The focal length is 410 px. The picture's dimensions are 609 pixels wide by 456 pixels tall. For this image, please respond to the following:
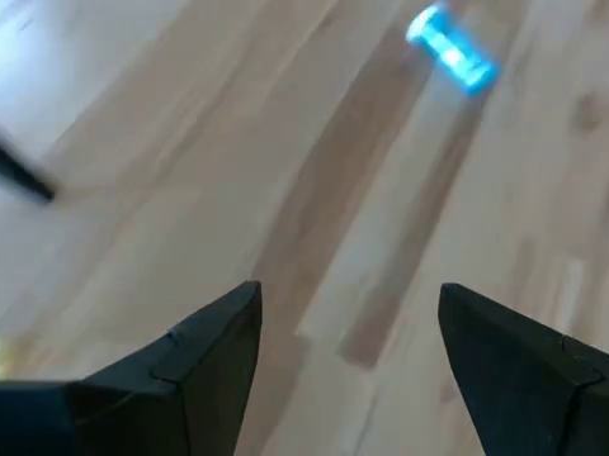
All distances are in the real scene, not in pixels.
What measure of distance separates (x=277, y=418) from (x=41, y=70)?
0.845 ft

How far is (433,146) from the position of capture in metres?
0.260

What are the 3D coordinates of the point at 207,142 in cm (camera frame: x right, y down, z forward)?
(-5.9, -5.2, 25.4)

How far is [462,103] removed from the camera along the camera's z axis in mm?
275

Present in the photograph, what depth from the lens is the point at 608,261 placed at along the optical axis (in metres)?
0.235

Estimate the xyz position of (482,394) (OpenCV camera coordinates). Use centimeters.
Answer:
(3.7, 3.5, 8.3)

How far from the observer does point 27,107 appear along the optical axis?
0.257 meters

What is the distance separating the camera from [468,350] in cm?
8.9

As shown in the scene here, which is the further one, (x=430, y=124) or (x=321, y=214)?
(x=430, y=124)

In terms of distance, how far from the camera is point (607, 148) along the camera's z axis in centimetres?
26.6

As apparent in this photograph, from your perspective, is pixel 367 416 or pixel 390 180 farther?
pixel 390 180

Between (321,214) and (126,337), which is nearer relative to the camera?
(126,337)

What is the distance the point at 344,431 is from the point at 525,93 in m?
0.251

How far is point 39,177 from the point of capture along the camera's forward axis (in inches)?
9.10

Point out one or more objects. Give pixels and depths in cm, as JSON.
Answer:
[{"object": "blue bottle", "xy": [451, 48], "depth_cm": 27.2}]

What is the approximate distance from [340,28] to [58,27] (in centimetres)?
19.3

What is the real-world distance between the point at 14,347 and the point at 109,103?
5.89 inches

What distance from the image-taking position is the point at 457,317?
0.094m
